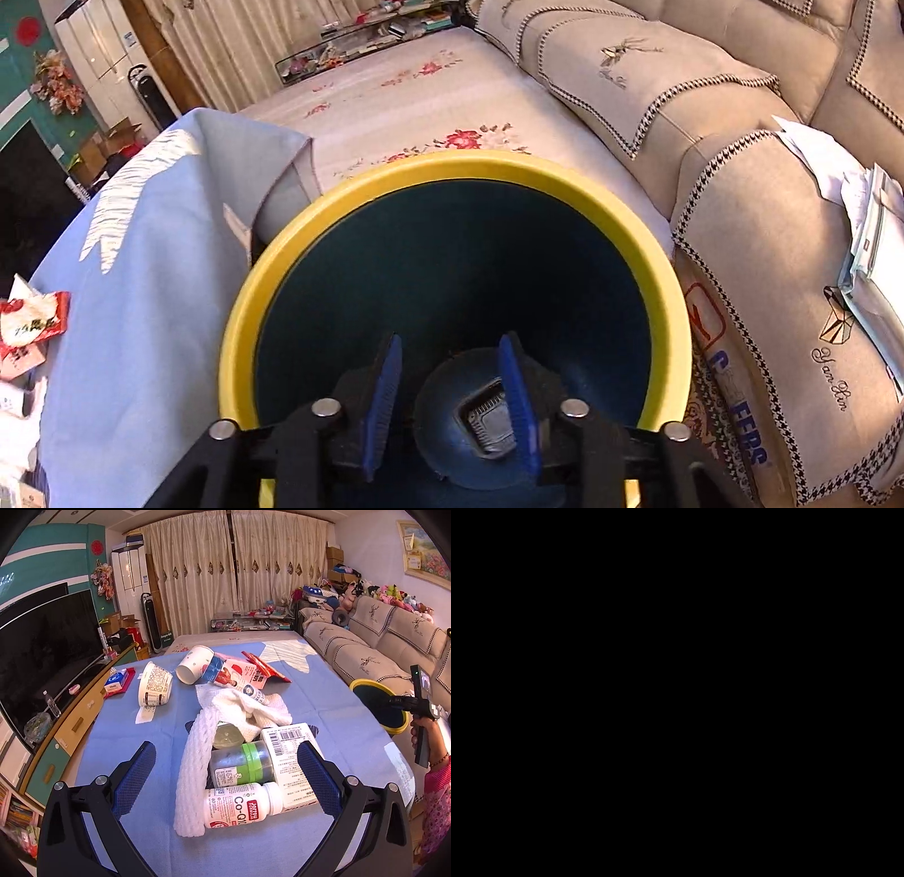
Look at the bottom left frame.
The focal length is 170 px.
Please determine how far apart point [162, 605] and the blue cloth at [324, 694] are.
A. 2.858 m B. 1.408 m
A.

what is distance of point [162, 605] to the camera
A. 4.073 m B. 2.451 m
B.

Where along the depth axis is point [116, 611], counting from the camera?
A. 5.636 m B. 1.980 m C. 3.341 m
B.

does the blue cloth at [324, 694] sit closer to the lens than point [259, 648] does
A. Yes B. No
A.

